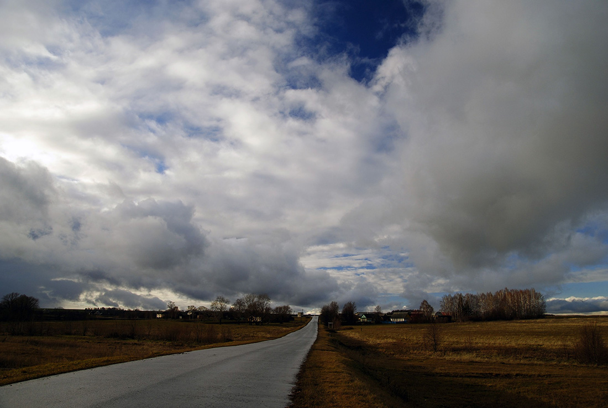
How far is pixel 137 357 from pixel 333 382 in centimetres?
1241

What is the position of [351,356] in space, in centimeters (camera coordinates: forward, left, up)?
(3300, -483, -1537)

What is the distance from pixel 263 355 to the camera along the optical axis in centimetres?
2431

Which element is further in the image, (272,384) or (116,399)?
(272,384)

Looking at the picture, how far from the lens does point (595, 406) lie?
55.9 feet

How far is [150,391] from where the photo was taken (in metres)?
10.1

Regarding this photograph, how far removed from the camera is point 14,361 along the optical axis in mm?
27172

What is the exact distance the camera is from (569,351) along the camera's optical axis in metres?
33.5

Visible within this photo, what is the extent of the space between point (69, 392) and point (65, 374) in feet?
13.5

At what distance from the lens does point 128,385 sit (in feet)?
35.8

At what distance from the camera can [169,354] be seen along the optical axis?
22.7 m

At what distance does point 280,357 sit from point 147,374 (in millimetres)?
12362

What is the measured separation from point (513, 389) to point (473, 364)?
419 inches

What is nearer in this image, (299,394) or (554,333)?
(299,394)

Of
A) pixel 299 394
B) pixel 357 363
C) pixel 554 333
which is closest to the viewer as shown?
pixel 299 394

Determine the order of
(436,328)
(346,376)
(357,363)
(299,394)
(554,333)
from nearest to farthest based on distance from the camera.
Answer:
(299,394) < (346,376) < (357,363) < (436,328) < (554,333)

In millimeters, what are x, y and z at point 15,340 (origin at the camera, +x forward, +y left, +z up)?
(49969, 44217, -20903)

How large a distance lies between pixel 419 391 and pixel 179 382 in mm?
15891

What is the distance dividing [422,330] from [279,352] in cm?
5752

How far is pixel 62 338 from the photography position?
56750 mm

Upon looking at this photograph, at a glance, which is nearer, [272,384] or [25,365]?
[272,384]

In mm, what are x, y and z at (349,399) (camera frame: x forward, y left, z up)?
(11297, -1559, -6754)

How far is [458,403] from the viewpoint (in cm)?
1858
